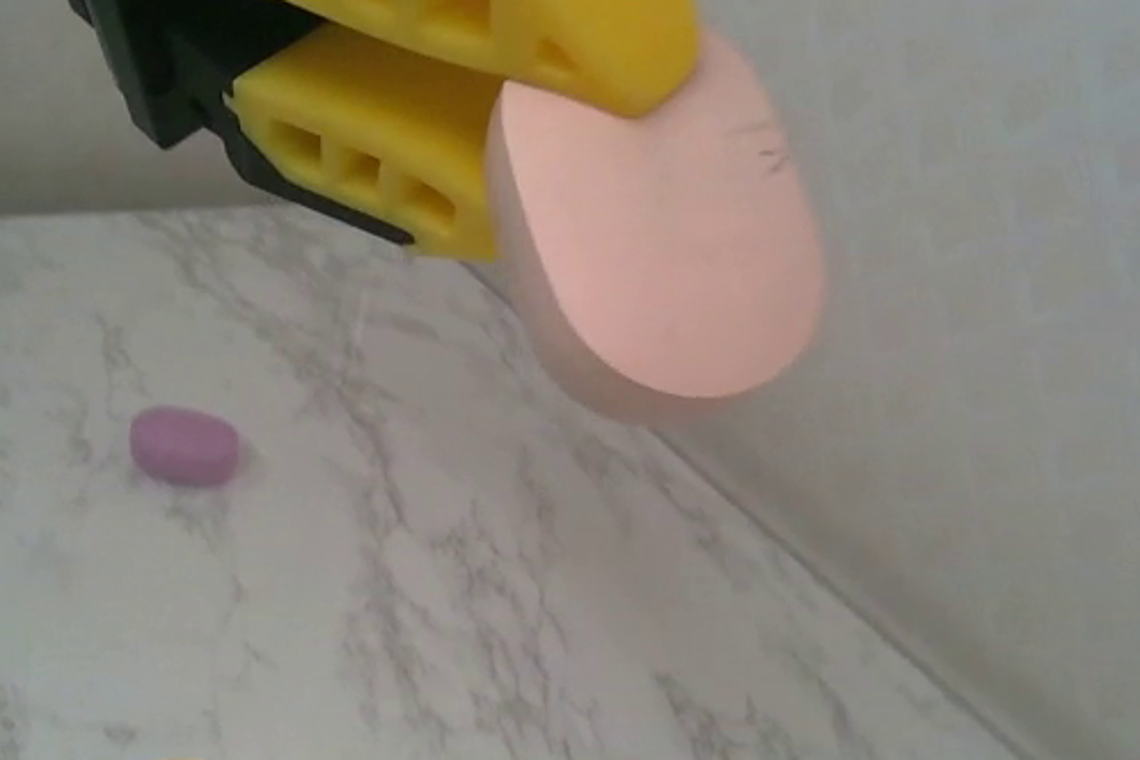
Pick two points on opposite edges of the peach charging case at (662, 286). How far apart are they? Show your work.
Actual size ~ 4.0 cm
Endpoints: (618, 118), (696, 415)
Size in the image = sqrt((696 - 618)**2 + (415 - 118)**2) = 307 px
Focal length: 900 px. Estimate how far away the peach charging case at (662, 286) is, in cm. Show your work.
Distance = focal length * actual size / size in the image = 900 * 4.0 / 307 = 11.7 cm
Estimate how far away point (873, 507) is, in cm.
59.5
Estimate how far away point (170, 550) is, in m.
0.470
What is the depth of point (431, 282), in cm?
78.0
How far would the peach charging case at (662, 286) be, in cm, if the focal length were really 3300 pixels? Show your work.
Distance = focal length * actual size / size in the image = 3300 * 4.0 / 307 = 43.0 cm
